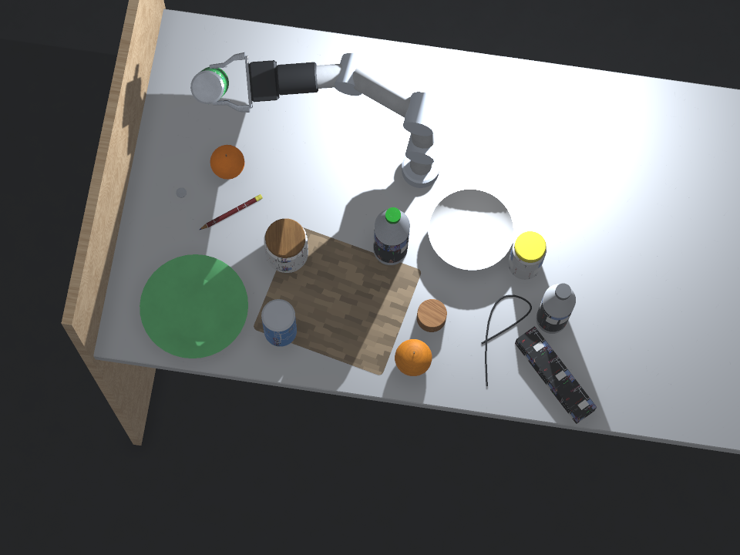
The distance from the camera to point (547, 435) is 4.24 m.
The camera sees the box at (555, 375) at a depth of 3.37 m.
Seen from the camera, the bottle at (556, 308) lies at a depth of 3.29 m.
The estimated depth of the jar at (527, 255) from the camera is 3.35 m.
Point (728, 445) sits 3.37 m from the camera.
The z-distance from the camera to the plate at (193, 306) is 3.44 m.
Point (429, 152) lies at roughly 3.36 m from the camera.
